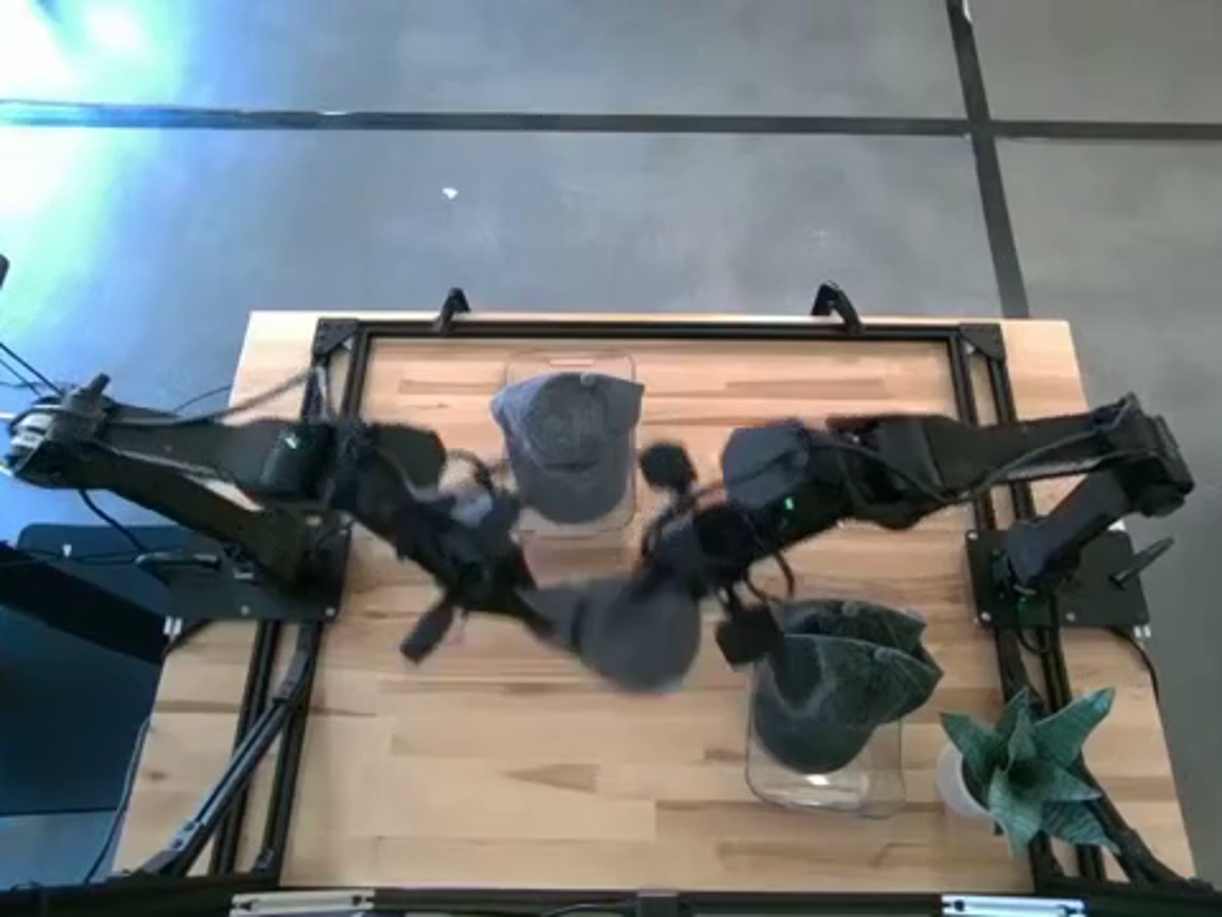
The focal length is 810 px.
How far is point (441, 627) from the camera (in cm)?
61.8
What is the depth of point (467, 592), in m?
0.652
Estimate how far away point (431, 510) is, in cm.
66.1
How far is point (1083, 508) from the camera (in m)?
0.778
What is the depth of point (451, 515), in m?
0.653
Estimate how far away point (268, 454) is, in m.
0.636
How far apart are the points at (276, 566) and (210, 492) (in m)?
0.112
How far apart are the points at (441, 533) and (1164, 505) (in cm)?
59.1
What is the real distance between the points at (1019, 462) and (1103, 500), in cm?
20.3
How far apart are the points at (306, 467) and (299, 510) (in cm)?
3.4
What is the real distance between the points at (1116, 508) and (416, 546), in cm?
60.1
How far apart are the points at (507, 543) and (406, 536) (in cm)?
8.6
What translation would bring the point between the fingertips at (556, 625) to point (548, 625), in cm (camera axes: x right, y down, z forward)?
-0.6, -0.1, -0.6
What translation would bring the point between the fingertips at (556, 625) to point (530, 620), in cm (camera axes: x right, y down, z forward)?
-2.1, -0.6, -0.8
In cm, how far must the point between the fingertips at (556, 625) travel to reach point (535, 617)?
2.3
